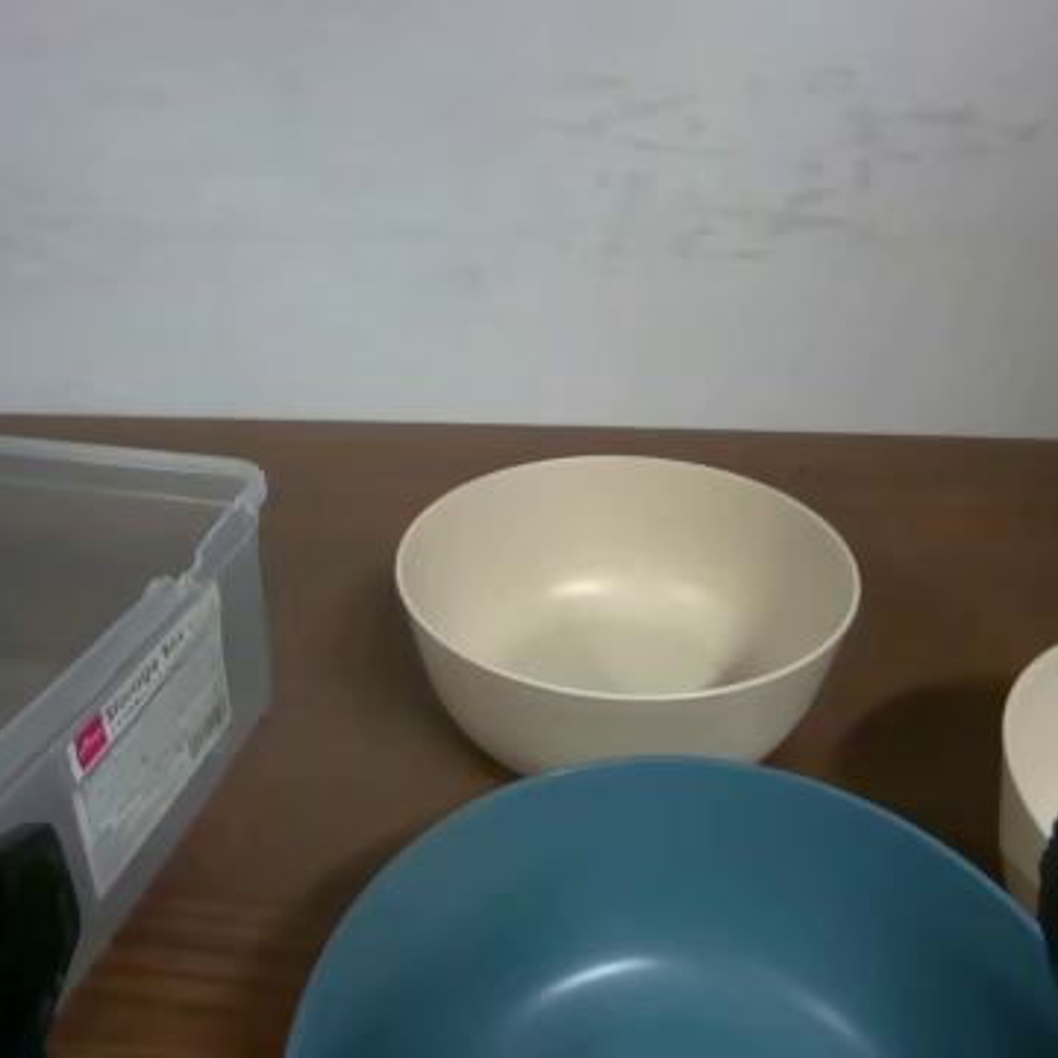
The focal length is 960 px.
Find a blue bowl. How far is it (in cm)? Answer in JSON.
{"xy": [668, 906], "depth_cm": 26.4}
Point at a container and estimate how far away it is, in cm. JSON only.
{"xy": [7, 583], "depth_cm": 37.9}
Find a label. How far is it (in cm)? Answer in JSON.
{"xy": [139, 747], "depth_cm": 26.8}
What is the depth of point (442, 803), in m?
0.34
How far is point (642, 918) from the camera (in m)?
0.26
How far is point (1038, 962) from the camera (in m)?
0.21
